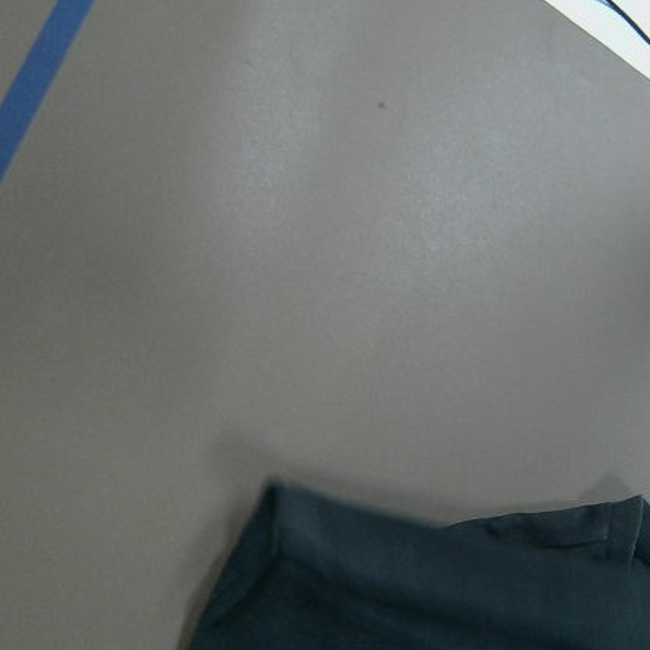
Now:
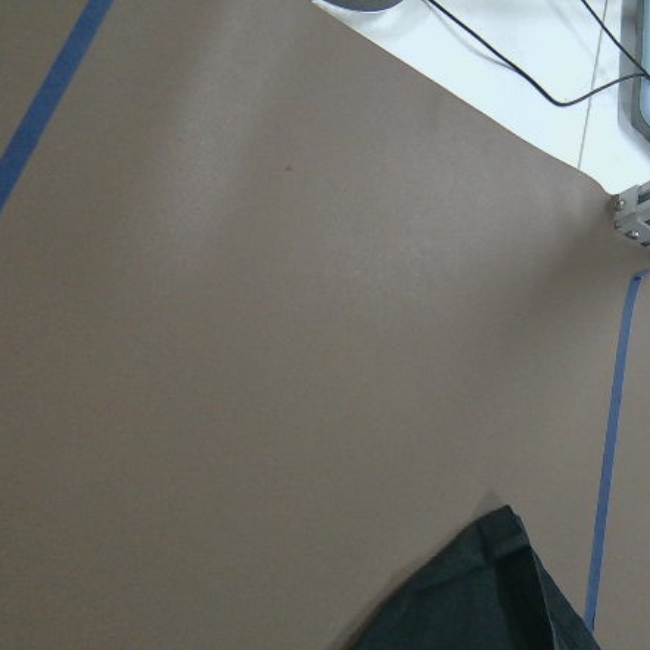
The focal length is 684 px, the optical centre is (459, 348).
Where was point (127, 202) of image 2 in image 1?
[182, 142]
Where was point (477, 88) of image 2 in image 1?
hidden
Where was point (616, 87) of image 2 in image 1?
out of view
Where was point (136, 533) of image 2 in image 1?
[201, 585]
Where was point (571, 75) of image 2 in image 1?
out of view
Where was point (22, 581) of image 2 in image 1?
out of view
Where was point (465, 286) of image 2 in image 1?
[589, 257]
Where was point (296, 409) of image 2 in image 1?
[396, 415]
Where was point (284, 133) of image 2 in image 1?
[374, 59]
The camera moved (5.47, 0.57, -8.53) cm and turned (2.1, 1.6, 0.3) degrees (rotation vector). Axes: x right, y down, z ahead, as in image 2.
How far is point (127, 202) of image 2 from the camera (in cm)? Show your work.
In image 1: (182, 142)
Lens distortion: small
Without the rotation = (182, 142) rotated by (-2.1, -1.6, -0.3) degrees = (161, 168)
Disparity in x = 161 − 127 = 34 px
Pixels from centre = 161 − 459 = -298 px
Depth = (focal length × move right − pixels from centre × move ahead) ÷ disparity = (684 × 5.47 − (-298) × (-8.53)) ÷ 34 = (3741.48 − 2541.94) ÷ 34 = 1199.54 ÷ 34 = 35.3 cm
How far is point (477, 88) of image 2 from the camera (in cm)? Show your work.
In image 1: hidden, so can't triangulate
Estimated depth ≈ 64.1 cm
